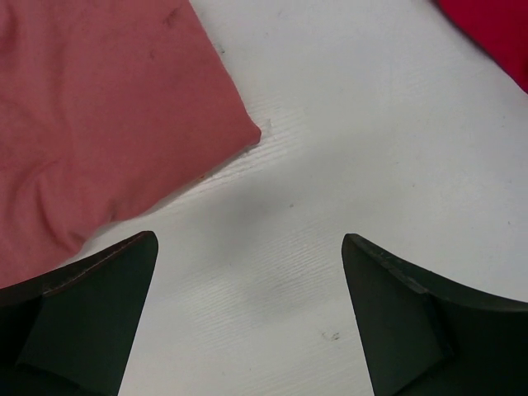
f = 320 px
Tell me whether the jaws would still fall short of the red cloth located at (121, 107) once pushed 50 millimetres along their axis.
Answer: Yep
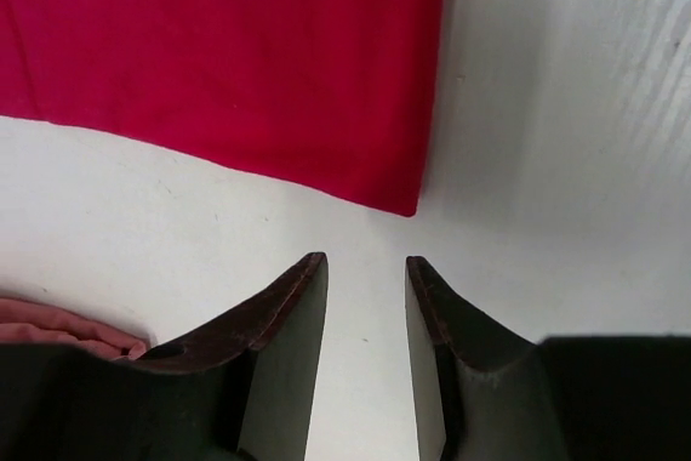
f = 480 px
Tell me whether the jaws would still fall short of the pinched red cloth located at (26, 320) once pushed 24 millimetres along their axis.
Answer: Yep
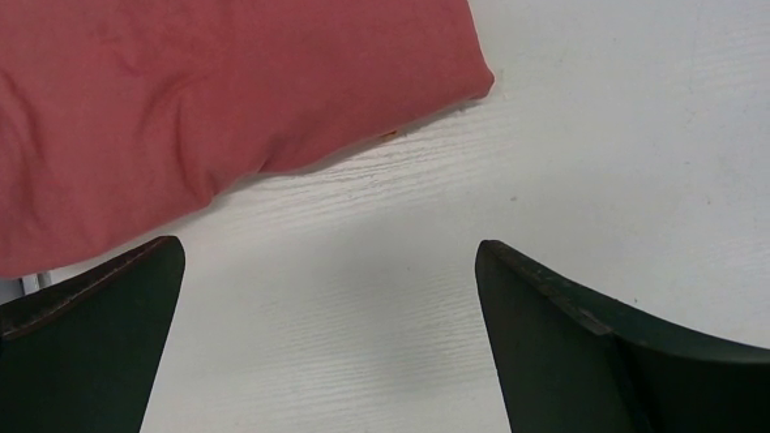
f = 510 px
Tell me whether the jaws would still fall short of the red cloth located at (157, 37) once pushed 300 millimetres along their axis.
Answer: Nope
